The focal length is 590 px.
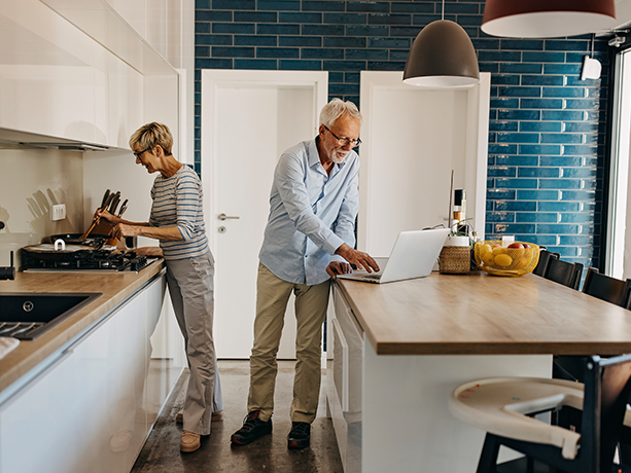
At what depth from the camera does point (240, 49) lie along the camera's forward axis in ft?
13.6

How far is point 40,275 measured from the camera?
8.57 ft

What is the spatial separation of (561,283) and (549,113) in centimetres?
185

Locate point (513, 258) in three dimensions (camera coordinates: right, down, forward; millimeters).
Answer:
(891, 100, 2676)

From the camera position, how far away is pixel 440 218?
439 cm

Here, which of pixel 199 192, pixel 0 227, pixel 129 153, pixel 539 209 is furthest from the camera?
pixel 539 209

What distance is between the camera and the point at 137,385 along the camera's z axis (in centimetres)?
257

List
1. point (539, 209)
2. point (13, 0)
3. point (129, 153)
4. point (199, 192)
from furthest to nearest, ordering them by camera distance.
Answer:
point (539, 209)
point (129, 153)
point (199, 192)
point (13, 0)

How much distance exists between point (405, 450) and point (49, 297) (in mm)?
1339

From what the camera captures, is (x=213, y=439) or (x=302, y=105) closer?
(x=213, y=439)

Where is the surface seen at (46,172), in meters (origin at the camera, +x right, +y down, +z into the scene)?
(-1.38, -0.33, 3.00)

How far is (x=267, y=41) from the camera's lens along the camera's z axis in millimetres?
4135

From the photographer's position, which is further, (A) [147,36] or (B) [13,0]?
(A) [147,36]

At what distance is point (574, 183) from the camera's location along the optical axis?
4295 mm

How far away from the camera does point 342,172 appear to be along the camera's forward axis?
2932mm

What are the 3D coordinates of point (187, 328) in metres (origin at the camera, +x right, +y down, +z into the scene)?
(-0.62, 0.45, 2.87)

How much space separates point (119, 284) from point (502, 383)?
5.11 feet

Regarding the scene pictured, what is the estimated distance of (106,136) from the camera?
9.65 ft

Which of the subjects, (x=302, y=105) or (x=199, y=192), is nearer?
(x=199, y=192)

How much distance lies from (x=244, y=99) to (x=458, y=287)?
2545mm

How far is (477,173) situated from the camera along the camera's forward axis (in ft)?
13.8

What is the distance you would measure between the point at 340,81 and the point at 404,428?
2.93 meters

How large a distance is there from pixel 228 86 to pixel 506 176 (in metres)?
2.11
